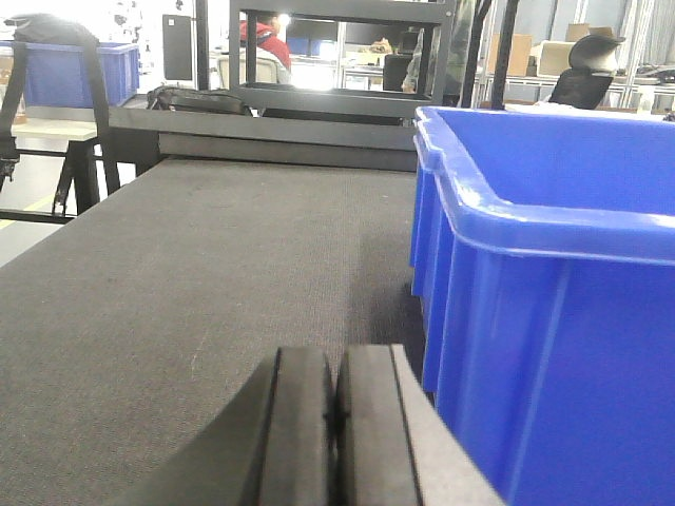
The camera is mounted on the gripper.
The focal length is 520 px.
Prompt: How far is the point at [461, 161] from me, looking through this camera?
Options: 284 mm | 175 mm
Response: 284 mm

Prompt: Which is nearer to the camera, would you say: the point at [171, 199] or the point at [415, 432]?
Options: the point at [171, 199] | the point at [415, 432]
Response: the point at [415, 432]

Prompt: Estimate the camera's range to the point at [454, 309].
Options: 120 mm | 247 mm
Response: 247 mm

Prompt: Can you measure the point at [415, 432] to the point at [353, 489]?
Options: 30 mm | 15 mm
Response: 15 mm

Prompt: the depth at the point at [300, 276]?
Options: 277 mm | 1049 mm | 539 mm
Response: 539 mm

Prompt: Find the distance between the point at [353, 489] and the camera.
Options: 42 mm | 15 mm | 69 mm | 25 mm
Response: 69 mm

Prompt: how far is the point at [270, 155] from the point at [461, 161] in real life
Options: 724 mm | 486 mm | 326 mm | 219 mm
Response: 724 mm

